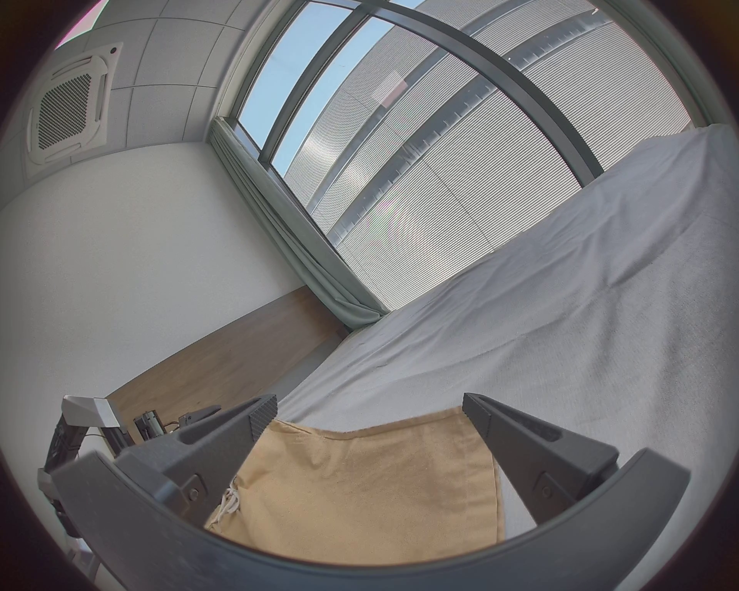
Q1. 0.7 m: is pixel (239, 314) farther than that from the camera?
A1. yes

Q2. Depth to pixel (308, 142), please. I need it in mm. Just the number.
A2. 1141

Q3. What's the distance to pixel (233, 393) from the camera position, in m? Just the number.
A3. 0.774

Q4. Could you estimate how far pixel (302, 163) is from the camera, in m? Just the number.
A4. 1.221

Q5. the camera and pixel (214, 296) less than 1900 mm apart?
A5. yes

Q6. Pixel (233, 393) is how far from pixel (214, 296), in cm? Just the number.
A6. 55.5

